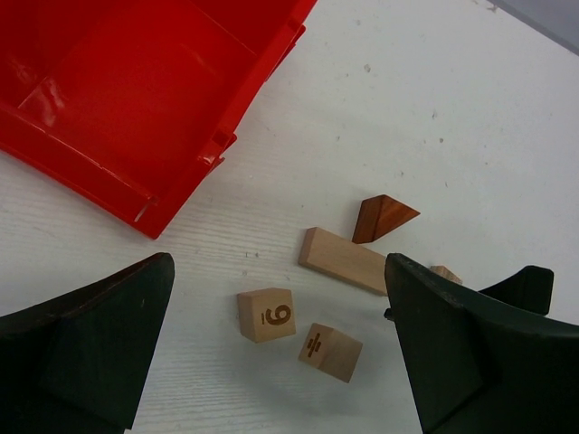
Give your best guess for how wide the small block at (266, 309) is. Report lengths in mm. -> 37 mm
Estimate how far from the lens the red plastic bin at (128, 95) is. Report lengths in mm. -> 234 mm
